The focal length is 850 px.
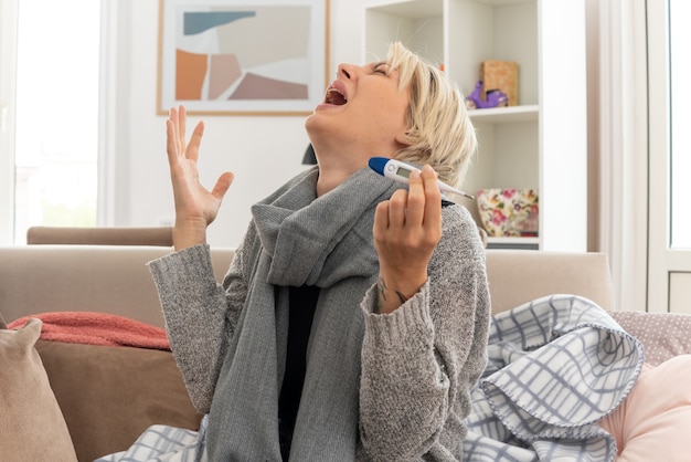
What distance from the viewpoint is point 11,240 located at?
4.79 m

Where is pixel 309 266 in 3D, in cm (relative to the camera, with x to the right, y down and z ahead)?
(-5, 5, 130)

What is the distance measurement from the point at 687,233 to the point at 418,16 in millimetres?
1575

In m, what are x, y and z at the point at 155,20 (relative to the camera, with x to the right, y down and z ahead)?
(-1.06, -1.17, 4.72)

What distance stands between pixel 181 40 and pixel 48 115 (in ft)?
3.02

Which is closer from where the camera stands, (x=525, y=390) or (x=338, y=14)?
(x=525, y=390)

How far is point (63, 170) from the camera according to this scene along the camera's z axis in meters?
4.91

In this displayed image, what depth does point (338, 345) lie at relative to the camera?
125cm

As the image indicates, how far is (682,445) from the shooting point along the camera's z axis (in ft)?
4.34

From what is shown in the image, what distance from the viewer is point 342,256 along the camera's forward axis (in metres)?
1.31

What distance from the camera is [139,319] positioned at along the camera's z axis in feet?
6.71

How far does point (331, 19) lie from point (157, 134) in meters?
1.14

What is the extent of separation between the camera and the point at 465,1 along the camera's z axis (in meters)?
3.73

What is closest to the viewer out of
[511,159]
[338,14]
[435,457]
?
[435,457]

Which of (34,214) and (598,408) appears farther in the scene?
(34,214)

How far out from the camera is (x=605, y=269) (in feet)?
6.05

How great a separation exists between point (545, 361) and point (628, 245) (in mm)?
2300

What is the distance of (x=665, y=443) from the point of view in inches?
52.8

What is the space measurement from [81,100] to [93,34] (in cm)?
38

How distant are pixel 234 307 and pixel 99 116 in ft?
11.7

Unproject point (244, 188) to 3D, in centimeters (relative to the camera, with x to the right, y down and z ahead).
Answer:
(-54, -23, 458)

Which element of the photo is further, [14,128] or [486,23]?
[14,128]

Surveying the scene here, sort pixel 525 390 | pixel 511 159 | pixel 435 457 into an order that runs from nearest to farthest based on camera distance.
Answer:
pixel 435 457 → pixel 525 390 → pixel 511 159
